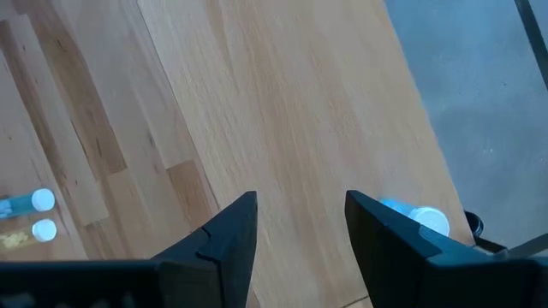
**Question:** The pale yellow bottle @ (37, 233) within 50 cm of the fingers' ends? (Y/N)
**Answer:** Y

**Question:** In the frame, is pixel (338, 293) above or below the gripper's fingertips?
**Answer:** below

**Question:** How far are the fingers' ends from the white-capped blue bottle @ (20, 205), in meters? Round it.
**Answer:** about 0.39 m

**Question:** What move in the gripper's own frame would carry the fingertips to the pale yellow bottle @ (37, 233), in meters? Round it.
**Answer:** left: 0.30 m, down: 0.15 m, forward: 0.17 m

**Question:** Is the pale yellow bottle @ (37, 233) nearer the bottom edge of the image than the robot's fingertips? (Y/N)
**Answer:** Y

